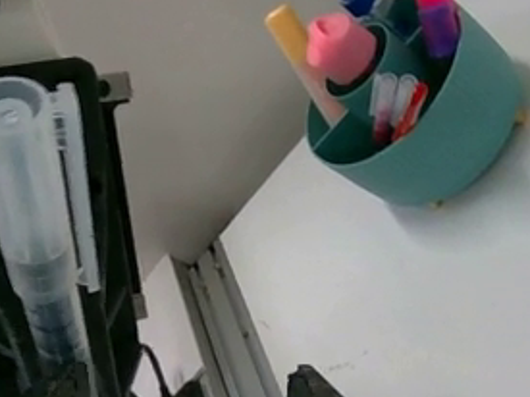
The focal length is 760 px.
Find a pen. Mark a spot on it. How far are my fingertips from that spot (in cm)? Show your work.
Where the fingertips would meet: at (185, 379), depth ≈ 14.9 cm
Pen: at (286, 27), depth ≈ 57.8 cm
Forward = object depth - fingertip depth = 57.8 - 14.9 = 42.9 cm
Right of the fingertips ≈ 6.0 cm
Down from the fingertips ≈ -21.3 cm
Total distance = sqrt(forward^2 + right^2 + down^2) = sqrt(42.9^2 + 6.0^2 + (-21.3)^2) = 48.3 cm
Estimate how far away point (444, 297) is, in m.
0.558
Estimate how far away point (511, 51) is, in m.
0.597
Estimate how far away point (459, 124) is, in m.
0.518
